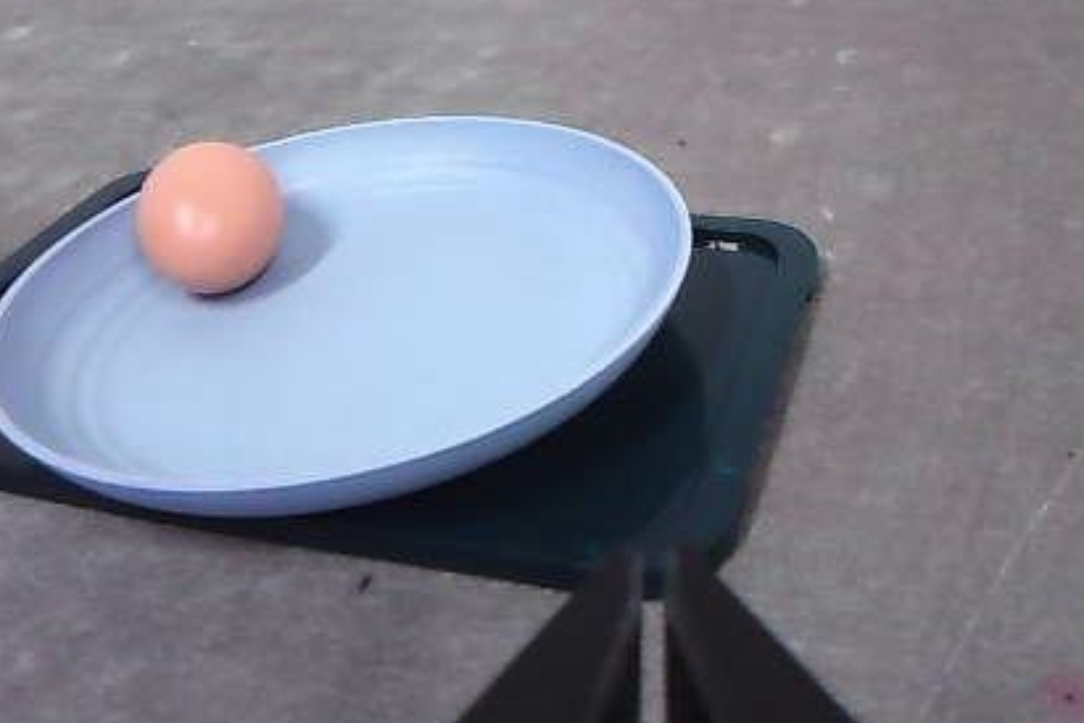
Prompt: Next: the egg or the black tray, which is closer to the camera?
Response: The black tray

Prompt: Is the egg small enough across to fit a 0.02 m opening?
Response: No

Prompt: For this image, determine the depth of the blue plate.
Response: Approximately 0.379 m

